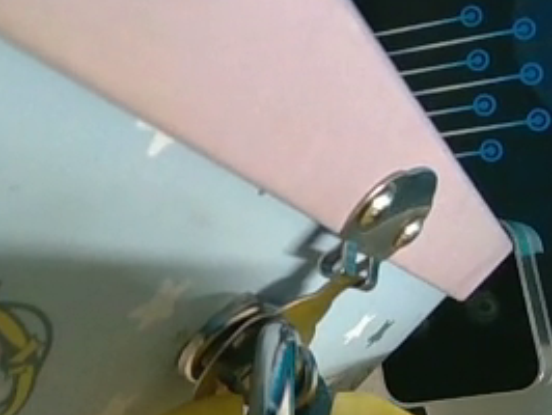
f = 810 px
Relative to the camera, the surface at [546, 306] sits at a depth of 19.9 centimeters.
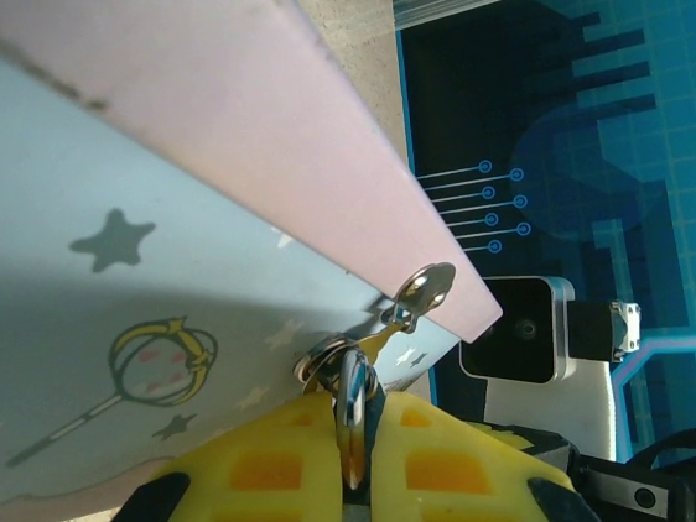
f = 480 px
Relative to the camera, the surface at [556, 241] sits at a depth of 60.9 centimeters.
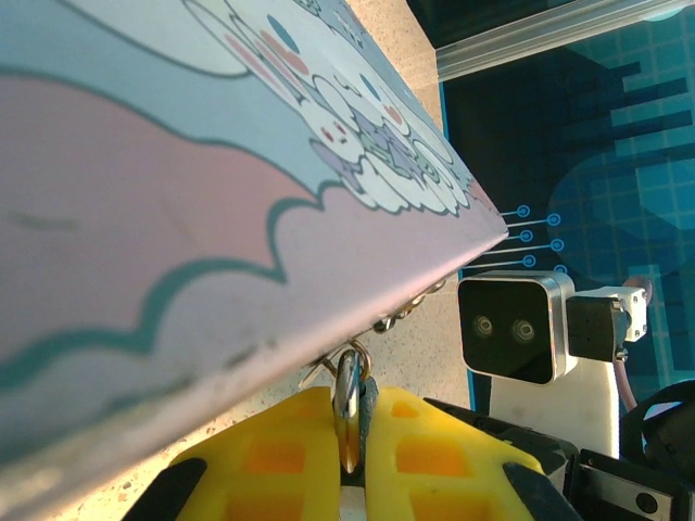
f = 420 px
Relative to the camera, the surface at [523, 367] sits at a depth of 16.7 centimeters.
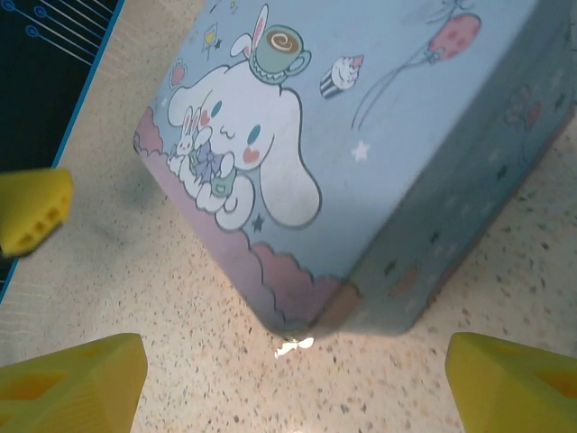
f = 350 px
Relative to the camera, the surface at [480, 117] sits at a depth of 9.2 centimeters.
